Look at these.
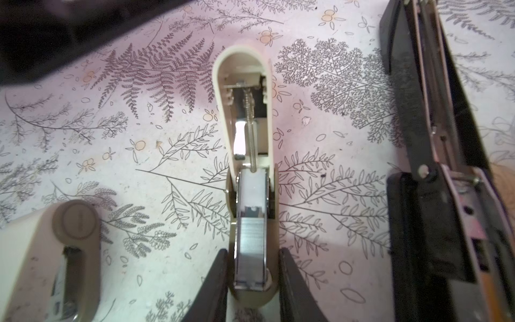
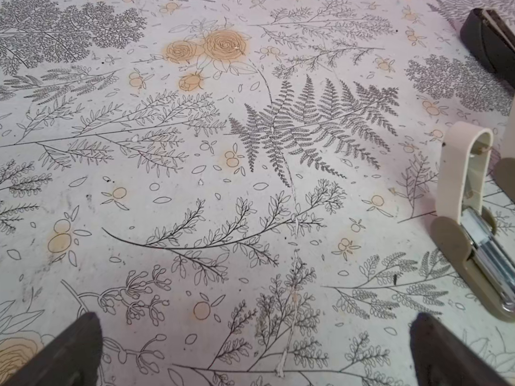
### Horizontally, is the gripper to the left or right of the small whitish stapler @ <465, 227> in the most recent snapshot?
left

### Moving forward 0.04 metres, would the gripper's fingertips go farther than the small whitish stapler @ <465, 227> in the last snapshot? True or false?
false

